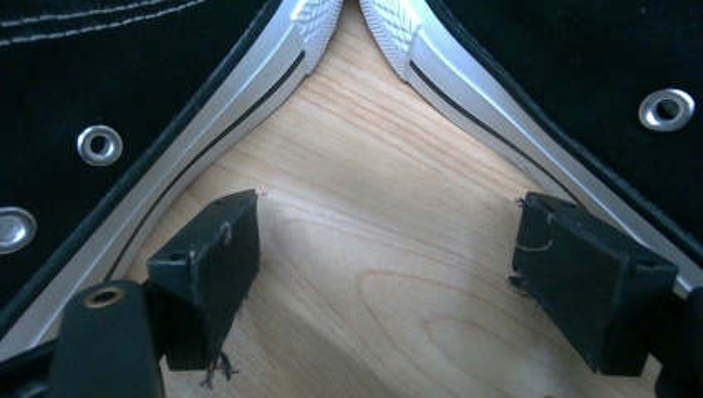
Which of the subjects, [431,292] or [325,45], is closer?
[431,292]

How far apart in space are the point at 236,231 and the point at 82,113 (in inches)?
1.48

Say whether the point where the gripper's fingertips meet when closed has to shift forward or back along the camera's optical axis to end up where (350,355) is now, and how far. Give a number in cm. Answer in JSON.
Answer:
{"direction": "back", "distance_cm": 1.9}

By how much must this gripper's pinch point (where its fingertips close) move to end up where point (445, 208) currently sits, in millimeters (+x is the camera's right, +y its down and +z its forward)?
(21, -4, 1)

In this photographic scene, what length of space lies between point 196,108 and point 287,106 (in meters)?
0.04

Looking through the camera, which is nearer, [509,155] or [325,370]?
[325,370]

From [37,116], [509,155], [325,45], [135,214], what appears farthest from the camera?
[325,45]

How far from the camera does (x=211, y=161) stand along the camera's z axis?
11.7cm

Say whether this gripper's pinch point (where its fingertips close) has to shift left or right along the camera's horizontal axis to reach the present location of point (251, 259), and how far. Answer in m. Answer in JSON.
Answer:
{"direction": "left", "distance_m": 0.033}

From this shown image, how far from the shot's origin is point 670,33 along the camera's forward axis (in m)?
0.07

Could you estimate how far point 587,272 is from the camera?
0.215 feet

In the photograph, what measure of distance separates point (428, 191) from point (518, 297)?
4.0 centimetres

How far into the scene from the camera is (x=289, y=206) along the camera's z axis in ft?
0.37

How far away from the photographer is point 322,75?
14.0 centimetres

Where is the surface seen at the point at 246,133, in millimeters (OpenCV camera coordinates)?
(-36, -22, 123)

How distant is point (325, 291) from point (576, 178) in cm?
7.2

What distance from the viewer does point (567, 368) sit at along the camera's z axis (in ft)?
0.30

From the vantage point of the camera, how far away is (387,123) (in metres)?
0.13

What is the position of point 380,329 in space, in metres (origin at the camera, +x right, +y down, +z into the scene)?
(0.008, 0.035, 0.096)

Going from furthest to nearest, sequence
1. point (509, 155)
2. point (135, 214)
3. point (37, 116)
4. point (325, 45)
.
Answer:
point (325, 45) > point (509, 155) > point (135, 214) > point (37, 116)

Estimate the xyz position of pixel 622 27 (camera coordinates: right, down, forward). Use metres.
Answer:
(0.056, -0.035, 0.073)

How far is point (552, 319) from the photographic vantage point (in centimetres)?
7.5

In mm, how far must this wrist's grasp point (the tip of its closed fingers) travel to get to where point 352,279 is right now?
21

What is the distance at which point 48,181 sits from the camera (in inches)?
2.66

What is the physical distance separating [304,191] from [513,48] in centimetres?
7.2
